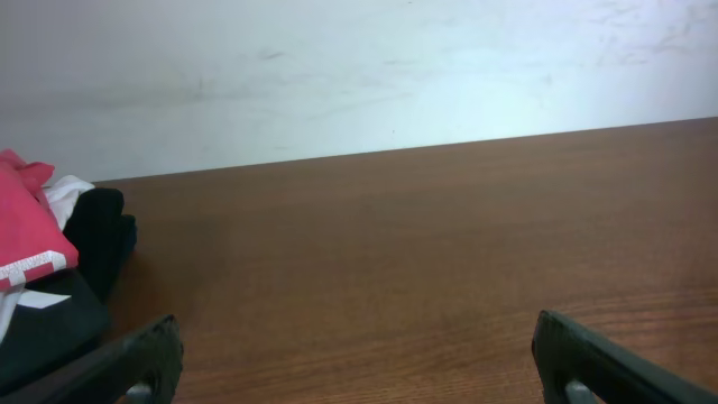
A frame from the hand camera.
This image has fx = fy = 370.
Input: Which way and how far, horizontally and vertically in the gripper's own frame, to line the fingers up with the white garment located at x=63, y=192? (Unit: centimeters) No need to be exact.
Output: left 28cm, down 7cm
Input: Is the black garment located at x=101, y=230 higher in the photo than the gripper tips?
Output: yes
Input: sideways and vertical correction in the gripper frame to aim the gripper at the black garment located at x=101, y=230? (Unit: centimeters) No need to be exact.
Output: left 24cm, down 10cm
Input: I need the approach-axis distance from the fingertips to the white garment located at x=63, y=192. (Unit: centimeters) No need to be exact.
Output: 24cm
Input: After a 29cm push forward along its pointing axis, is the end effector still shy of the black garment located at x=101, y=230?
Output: no
